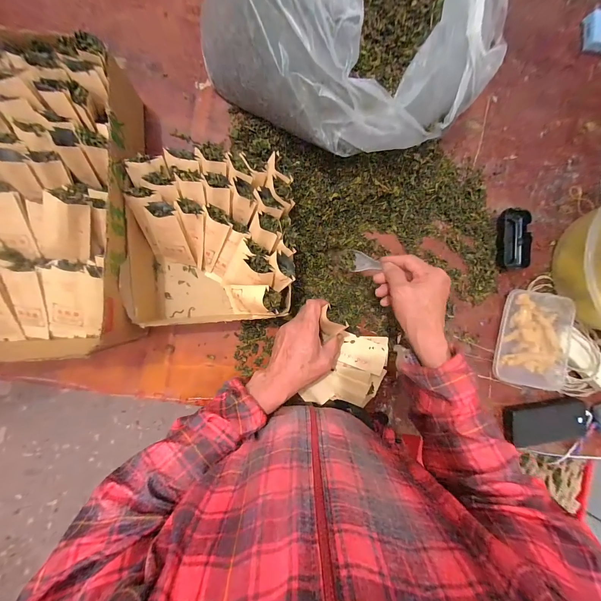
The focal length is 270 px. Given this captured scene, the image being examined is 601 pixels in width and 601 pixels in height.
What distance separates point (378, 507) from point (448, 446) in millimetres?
149

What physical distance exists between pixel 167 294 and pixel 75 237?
0.14 meters

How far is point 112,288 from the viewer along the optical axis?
0.33 metres

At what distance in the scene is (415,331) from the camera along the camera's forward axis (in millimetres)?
341

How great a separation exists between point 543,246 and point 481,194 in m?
0.17

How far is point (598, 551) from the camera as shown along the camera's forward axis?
0.790 feet

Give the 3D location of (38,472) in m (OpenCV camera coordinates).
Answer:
(-1.120, 0.733, 1.150)

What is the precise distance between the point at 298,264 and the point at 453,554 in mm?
382

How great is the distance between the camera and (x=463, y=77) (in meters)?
0.37

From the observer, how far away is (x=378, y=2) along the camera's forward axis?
0.33m

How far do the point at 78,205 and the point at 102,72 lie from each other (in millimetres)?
161

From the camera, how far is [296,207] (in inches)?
17.15

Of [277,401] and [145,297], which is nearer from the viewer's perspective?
[277,401]

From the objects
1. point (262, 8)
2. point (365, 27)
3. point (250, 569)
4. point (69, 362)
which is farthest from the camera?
point (69, 362)

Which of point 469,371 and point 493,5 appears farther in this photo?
point 493,5

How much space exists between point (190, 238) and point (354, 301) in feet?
0.94

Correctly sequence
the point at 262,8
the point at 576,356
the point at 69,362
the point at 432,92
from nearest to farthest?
the point at 262,8, the point at 432,92, the point at 69,362, the point at 576,356

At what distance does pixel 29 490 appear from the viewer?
44.78 inches

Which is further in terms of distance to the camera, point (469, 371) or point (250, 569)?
point (469, 371)

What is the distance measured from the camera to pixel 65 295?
1.312 ft

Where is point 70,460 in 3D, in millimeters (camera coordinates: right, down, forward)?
(-984, 682, 1152)

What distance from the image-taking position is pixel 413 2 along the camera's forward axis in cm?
34.2

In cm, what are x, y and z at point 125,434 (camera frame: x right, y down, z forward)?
(-77.4, 59.0, 118.8)
